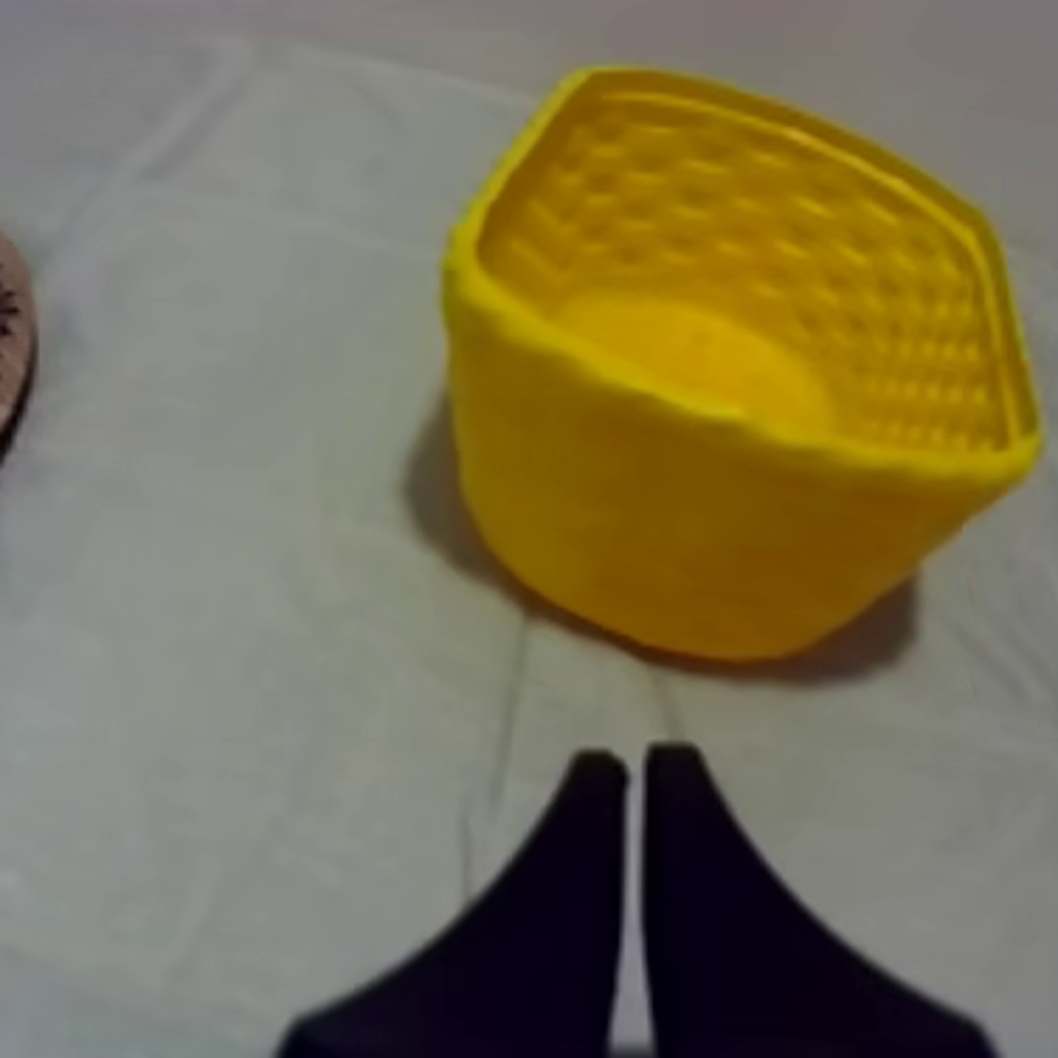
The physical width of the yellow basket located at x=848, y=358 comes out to 6.3in.
